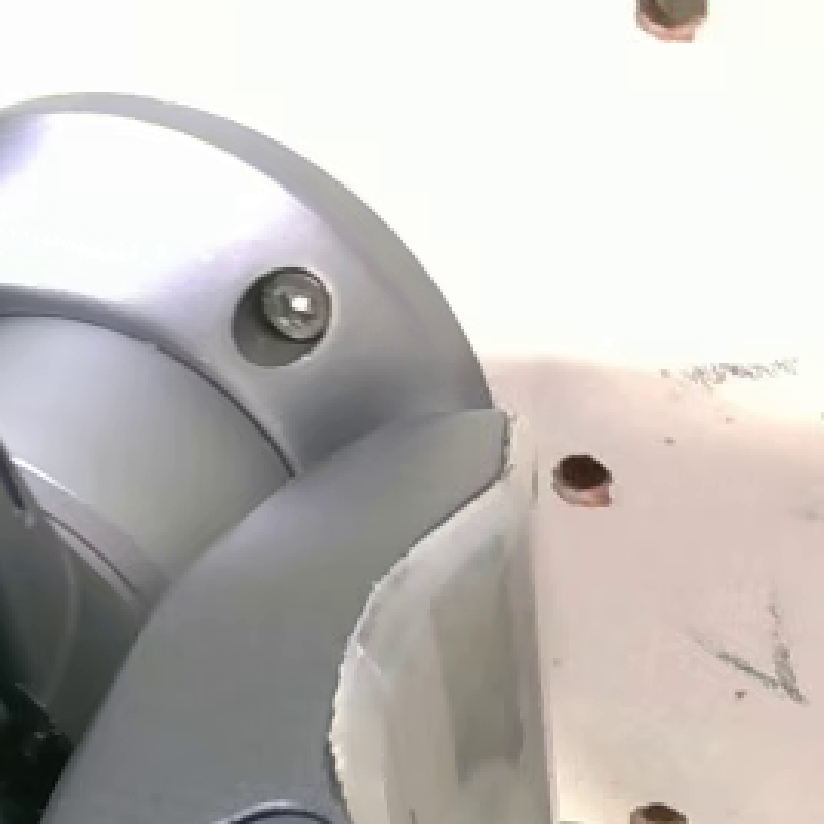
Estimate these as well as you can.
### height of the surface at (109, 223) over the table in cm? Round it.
2 centimeters.

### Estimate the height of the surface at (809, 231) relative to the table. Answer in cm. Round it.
0 centimeters.

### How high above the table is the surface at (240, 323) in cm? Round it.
2 centimeters.

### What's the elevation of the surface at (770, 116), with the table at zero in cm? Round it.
0 centimeters.

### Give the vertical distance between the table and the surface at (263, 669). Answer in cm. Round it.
9 centimeters.

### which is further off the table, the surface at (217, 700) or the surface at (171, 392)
The surface at (217, 700).

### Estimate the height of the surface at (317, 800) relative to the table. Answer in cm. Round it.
10 centimeters.

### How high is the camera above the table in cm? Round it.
15 centimeters.

